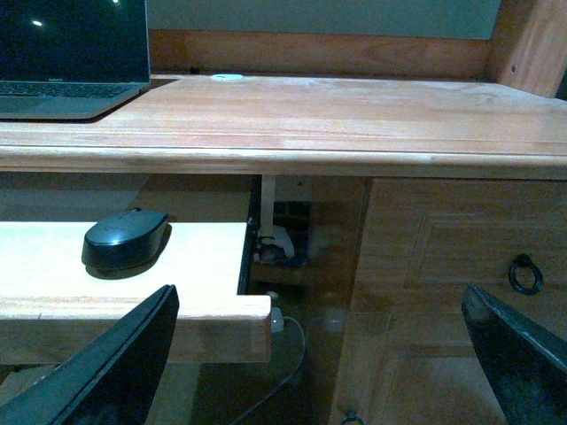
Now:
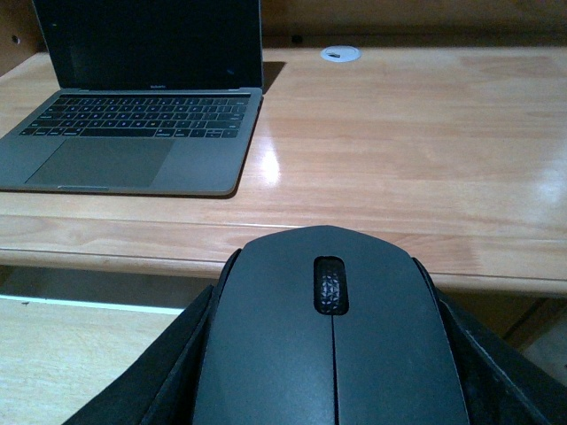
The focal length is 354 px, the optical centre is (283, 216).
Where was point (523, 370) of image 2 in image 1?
on the gripper
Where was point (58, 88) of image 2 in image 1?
out of view
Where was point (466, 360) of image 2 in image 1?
on the gripper
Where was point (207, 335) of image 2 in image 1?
on the gripper
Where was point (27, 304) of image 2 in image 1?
out of view
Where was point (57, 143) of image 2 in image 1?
out of view
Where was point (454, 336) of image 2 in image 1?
on the gripper
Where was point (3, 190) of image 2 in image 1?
out of view
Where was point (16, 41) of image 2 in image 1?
out of view
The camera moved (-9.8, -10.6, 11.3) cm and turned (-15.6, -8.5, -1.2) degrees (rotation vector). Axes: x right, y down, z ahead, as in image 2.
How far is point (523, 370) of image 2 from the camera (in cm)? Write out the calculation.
Match in image 1: it moves with the camera, so can't triangulate
Estimated depth ≈ 6.7 cm
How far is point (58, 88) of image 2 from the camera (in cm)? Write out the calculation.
Match in image 1: out of view, so can't triangulate
Estimated depth ≈ 52.9 cm
